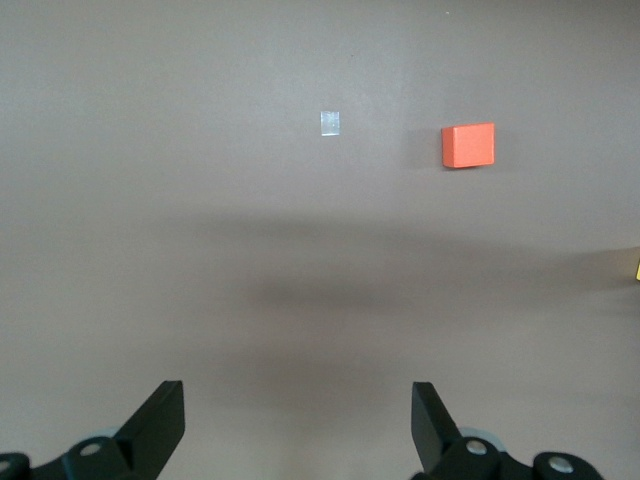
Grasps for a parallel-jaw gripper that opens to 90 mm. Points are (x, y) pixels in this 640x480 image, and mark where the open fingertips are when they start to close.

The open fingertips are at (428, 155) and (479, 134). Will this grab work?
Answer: No

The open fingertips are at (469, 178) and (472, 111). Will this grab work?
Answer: Yes

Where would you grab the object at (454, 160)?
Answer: [[447, 116], [486, 170]]

